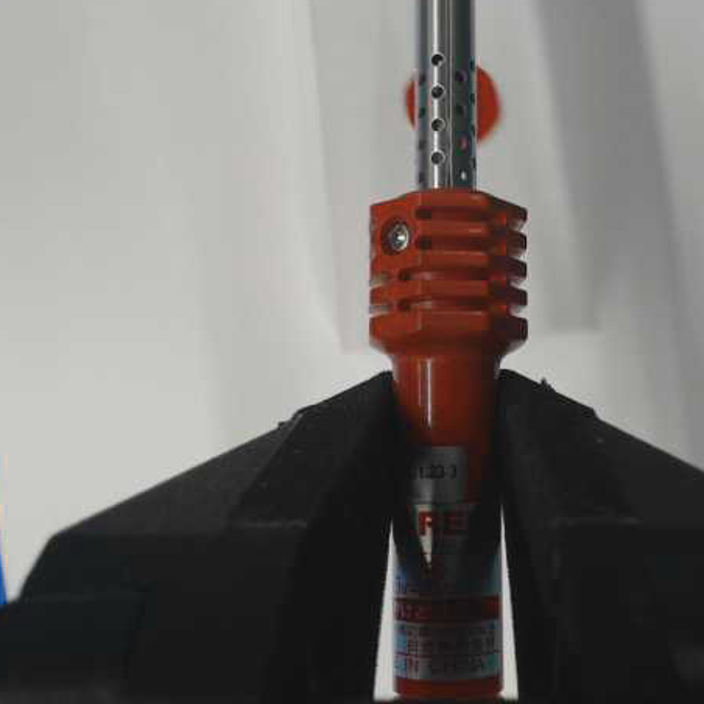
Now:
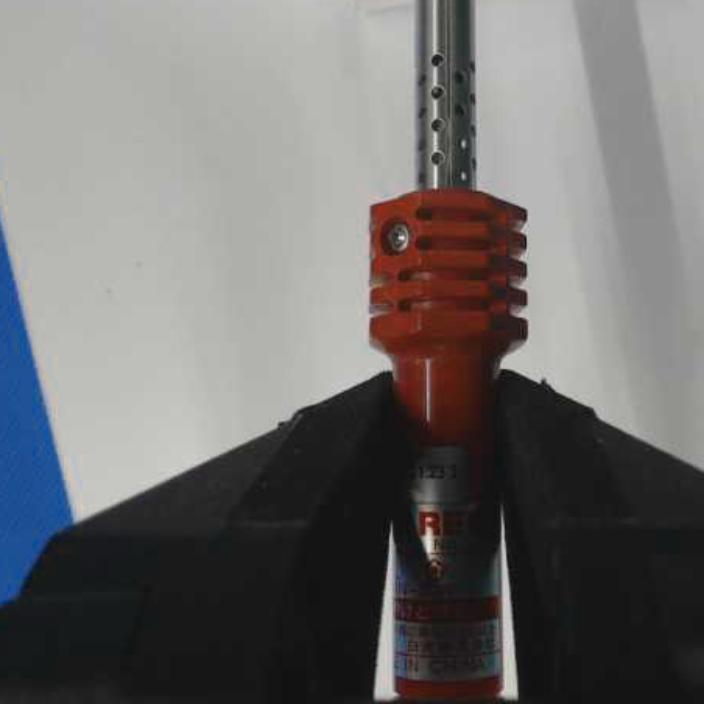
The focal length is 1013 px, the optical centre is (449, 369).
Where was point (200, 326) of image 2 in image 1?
hidden
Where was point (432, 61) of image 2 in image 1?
moved
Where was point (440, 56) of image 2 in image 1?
moved
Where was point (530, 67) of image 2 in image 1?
hidden
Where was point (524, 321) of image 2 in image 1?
on the gripper
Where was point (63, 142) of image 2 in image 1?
[58, 441]
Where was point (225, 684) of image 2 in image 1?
on the gripper
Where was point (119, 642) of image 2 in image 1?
on the gripper
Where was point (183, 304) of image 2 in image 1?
hidden
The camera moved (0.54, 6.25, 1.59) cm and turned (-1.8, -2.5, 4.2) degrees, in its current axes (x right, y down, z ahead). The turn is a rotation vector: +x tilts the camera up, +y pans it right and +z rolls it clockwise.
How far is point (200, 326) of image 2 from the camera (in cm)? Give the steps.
Match in image 1: hidden, so can't triangulate
Depth by eye ≈ 21.8 cm
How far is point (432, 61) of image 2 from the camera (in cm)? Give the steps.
Match in image 1: it moved, so can't triangulate
Depth by eye ≈ 15.5 cm
